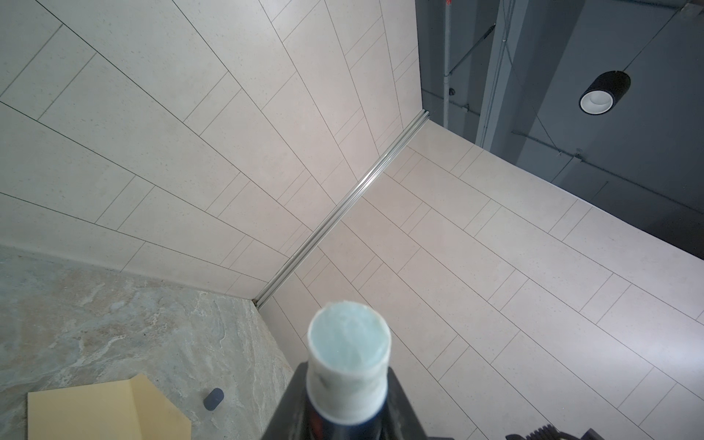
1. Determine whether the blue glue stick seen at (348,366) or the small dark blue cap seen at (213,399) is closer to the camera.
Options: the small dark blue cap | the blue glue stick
the blue glue stick
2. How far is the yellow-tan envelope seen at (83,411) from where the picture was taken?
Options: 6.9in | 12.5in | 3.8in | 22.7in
12.5in
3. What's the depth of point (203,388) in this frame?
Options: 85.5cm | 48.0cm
48.0cm
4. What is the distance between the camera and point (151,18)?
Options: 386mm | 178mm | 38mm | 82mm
386mm
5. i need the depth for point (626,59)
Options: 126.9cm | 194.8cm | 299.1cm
194.8cm
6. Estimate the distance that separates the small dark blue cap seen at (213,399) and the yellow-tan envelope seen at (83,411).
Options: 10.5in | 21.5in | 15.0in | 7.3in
7.3in
